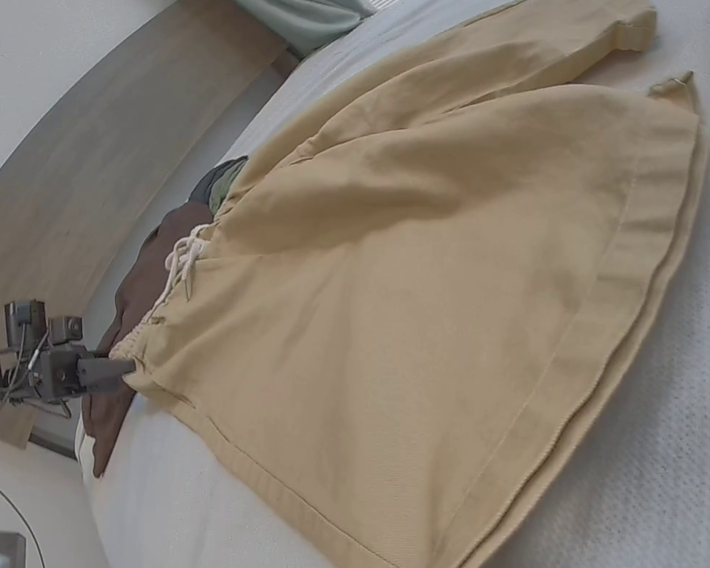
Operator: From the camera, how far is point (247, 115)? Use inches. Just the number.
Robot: 48.3
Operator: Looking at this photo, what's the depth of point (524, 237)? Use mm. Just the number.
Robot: 141
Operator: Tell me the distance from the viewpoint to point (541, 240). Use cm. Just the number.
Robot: 13.4
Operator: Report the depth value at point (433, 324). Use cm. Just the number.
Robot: 14.6
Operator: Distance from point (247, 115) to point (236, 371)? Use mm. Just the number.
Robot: 1192
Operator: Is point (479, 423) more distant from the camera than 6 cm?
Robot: yes
